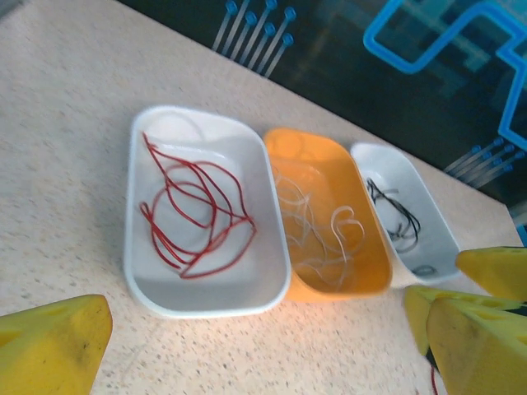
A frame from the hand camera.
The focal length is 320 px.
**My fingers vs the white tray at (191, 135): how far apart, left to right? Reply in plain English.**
102mm left, roughly.

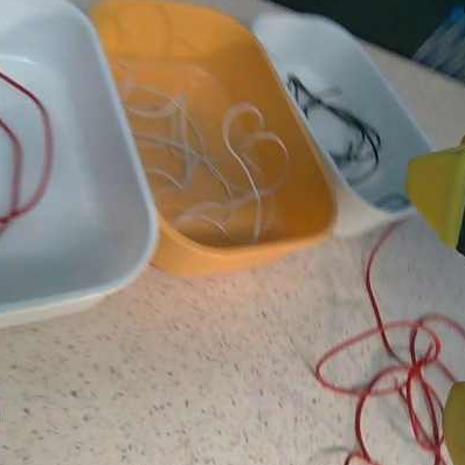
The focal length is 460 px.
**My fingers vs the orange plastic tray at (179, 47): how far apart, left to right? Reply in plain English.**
39mm left, roughly.

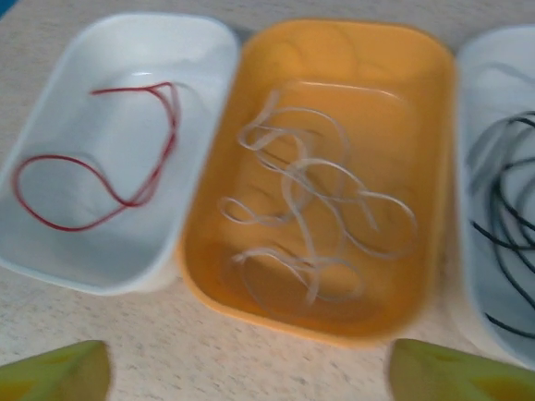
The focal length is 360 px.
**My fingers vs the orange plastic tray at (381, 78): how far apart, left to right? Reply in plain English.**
118mm right, roughly.

